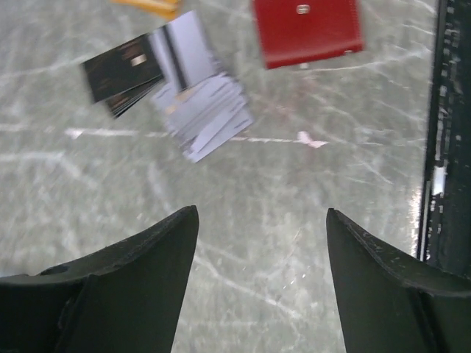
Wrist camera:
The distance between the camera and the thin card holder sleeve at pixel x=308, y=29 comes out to 33.1 cm.
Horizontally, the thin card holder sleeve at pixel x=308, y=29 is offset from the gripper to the right.
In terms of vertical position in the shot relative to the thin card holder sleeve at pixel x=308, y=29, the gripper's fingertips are further down.
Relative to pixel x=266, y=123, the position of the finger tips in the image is lower.
